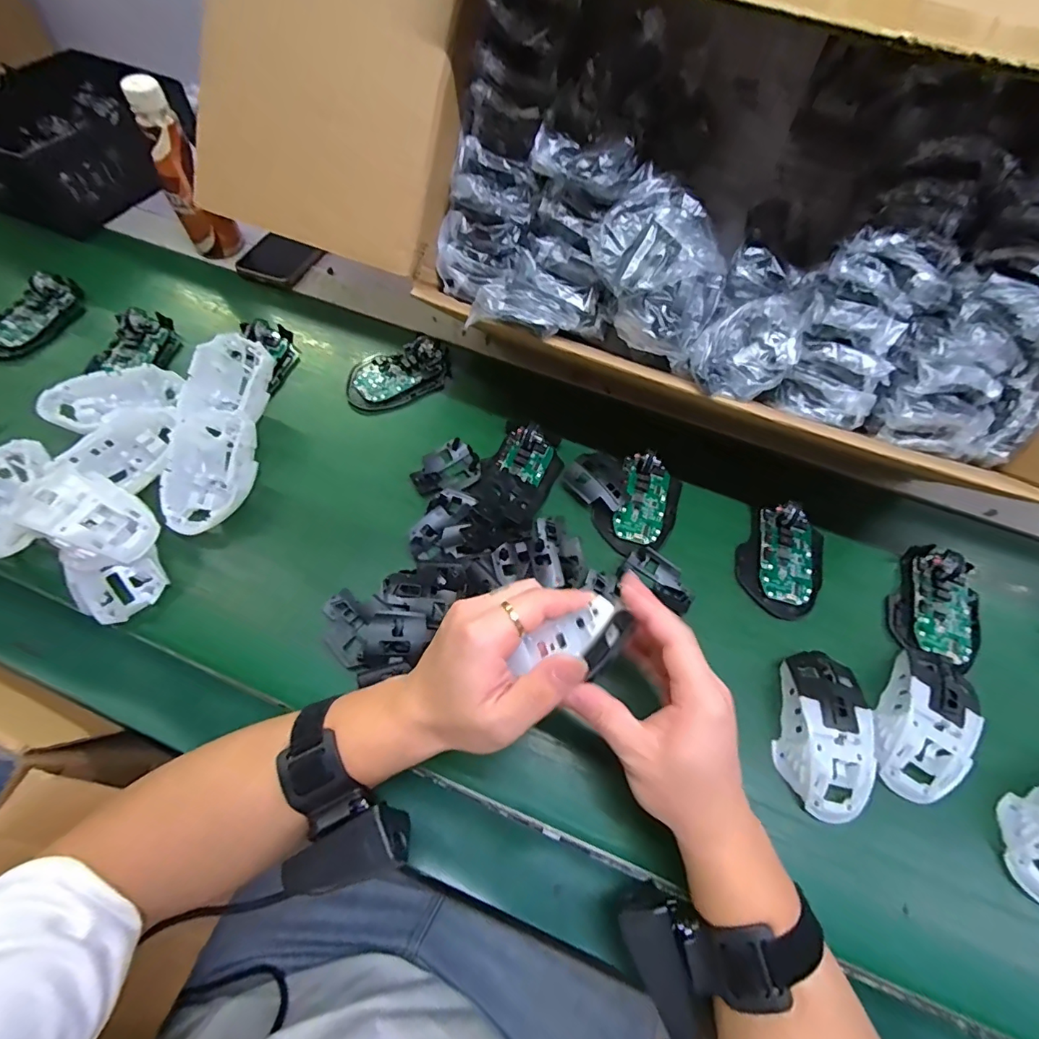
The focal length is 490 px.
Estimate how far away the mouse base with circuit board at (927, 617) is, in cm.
42.6
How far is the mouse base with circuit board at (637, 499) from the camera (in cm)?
45.5
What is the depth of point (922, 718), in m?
0.354
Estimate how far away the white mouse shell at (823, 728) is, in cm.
36.3
